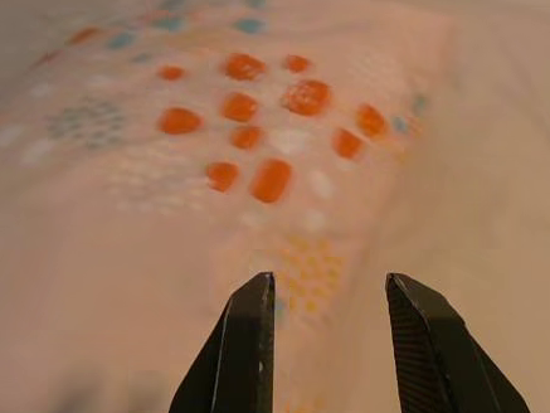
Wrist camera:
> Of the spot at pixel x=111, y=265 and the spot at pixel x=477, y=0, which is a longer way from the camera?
The spot at pixel x=477, y=0.
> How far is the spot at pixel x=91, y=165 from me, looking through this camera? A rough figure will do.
343 millimetres.
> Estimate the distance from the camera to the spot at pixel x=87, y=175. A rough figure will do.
339 millimetres.
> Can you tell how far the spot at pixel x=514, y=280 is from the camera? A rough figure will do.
490 millimetres.
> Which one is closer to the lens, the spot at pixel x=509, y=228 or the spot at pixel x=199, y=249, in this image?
The spot at pixel x=199, y=249.
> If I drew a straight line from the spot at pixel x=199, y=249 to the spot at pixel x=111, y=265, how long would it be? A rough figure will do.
52 millimetres.
